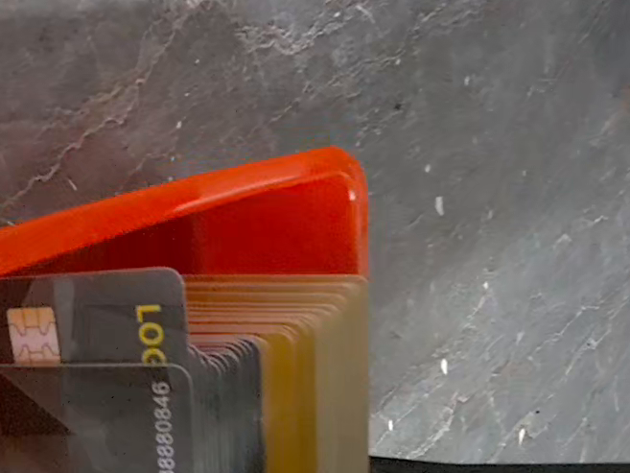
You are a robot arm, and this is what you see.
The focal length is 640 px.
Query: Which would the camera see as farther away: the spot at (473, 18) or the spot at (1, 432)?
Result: spot at (473, 18)
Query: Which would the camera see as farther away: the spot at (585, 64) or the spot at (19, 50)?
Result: spot at (585, 64)
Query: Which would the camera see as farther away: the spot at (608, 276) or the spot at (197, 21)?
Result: spot at (608, 276)
